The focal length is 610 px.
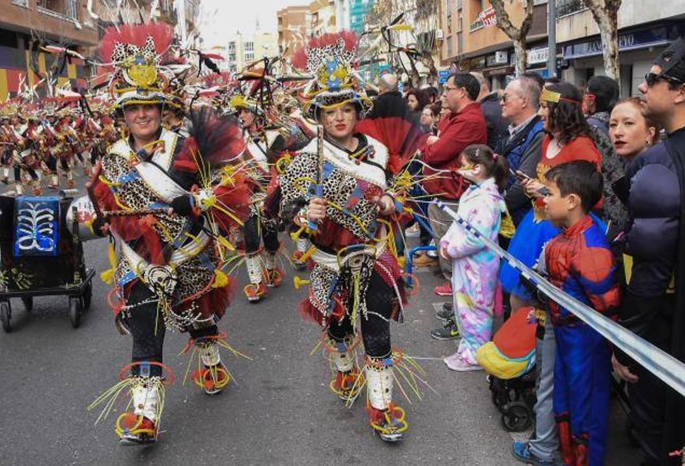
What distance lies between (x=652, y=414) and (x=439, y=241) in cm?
247

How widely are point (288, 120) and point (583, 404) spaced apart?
568cm

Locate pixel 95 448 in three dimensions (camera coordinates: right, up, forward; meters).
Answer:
(-1.41, -1.23, 3.55)

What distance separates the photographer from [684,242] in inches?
90.0

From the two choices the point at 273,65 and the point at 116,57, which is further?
the point at 273,65

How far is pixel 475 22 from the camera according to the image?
29.8m

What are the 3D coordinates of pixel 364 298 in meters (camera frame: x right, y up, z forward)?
(0.13, -0.39, 3.58)

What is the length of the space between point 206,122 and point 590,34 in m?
17.2

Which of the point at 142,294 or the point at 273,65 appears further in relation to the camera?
the point at 273,65

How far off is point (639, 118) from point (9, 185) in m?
16.1

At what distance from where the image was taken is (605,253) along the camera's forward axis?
2689mm

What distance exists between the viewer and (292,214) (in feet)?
11.4

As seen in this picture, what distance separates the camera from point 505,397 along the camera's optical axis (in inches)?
144

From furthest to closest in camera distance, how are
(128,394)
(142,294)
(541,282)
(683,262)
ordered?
(128,394)
(142,294)
(541,282)
(683,262)

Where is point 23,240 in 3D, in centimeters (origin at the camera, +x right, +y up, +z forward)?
(-279, -6, 539)

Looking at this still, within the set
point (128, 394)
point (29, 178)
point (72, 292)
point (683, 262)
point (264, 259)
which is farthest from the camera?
point (29, 178)

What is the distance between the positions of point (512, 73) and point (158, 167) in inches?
976

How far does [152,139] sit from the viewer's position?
12.0 ft

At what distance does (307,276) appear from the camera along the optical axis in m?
7.01

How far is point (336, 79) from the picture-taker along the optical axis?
3.46 metres

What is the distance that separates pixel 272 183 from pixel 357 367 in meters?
1.35

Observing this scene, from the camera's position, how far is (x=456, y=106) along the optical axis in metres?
5.45

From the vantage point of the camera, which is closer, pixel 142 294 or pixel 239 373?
pixel 142 294
